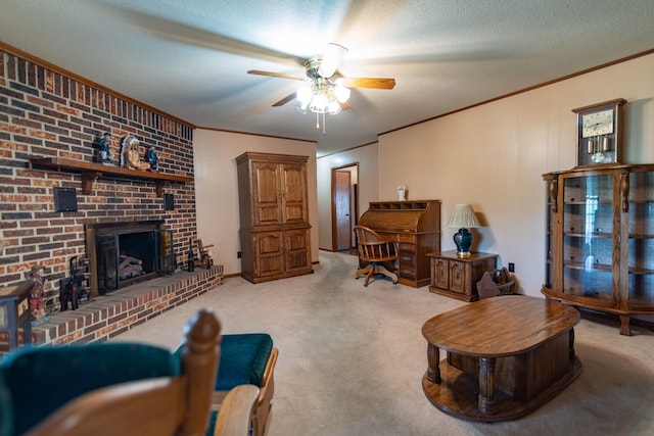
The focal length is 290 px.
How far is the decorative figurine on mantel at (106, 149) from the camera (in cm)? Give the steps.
Endpoints: (105, 131), (106, 163)
True size ≈ 32.2 cm
Size in pixels = √((106 − 105)² + (163 − 131)²) = 32 px
Distance from the camera = focal length × true size / size in pixels = 290 × 32.2 / 32 = 291.8 cm
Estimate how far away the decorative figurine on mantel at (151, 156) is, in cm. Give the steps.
Endpoints: (151, 145), (154, 170)
True size ≈ 31.3 cm
Size in pixels = √((154 − 151)² + (170 − 145)²) = 25 px
Distance from the camera = focal length × true size / size in pixels = 290 × 31.3 / 25 = 363.1 cm
